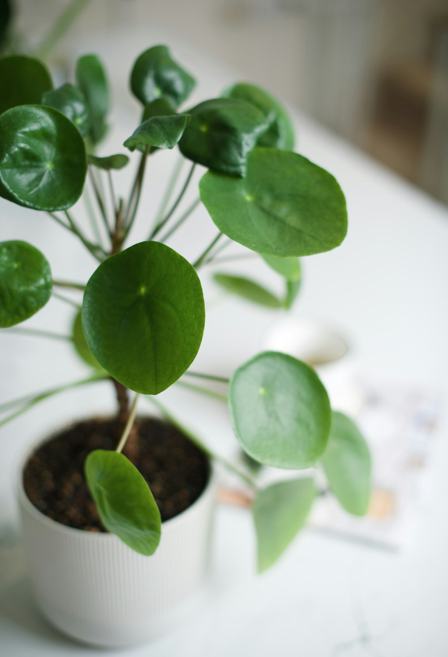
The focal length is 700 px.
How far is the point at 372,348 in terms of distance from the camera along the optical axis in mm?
1043

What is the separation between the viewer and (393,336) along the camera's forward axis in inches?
41.9

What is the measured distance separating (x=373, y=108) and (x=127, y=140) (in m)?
3.62

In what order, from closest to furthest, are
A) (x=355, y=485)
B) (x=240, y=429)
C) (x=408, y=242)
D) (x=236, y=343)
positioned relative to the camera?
(x=240, y=429) < (x=355, y=485) < (x=236, y=343) < (x=408, y=242)

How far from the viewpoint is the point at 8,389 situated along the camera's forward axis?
929 millimetres

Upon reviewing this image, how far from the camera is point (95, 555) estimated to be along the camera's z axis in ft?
1.78

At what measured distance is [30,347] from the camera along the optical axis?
1008 mm

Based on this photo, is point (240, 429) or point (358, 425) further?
point (358, 425)

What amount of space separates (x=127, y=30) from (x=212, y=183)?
7.01 ft

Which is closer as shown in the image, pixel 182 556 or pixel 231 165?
pixel 231 165

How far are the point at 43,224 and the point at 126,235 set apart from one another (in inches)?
30.8

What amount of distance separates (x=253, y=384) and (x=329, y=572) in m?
0.31

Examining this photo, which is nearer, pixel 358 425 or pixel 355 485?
pixel 355 485

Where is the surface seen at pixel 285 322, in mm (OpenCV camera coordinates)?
(83, -8, 946)

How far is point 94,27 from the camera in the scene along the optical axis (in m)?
3.02

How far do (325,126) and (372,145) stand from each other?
1.13 ft

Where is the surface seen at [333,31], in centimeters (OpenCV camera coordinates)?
(56, -152, 361)

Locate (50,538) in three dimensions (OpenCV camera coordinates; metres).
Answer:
(-0.14, 0.16, 0.55)

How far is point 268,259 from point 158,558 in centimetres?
25

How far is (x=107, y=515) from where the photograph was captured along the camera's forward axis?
0.47 metres

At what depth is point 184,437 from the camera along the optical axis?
66cm

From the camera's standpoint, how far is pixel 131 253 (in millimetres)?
407

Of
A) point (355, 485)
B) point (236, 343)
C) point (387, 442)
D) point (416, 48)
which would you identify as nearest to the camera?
point (355, 485)
